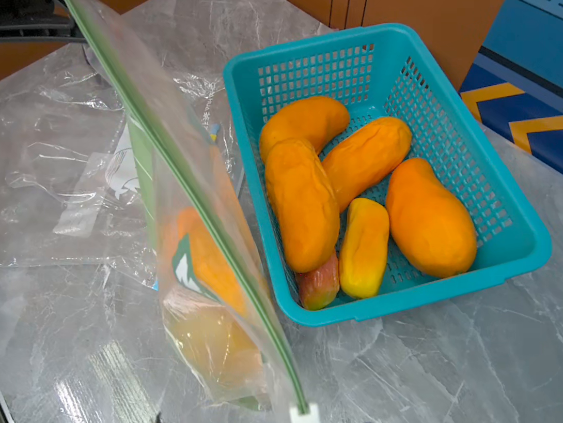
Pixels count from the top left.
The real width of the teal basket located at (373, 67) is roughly 26.1cm.
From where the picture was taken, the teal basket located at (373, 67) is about 50.0cm away.
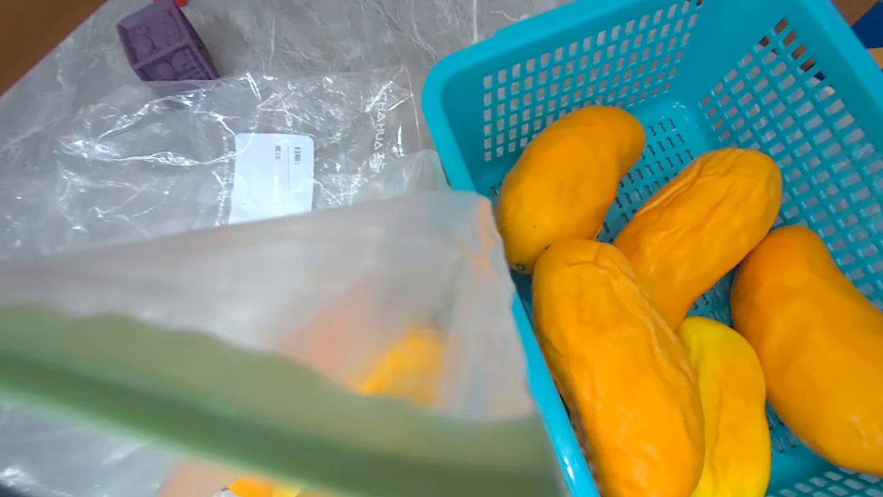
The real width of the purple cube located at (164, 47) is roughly 6.0cm.
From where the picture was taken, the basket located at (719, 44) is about 33.2cm away.
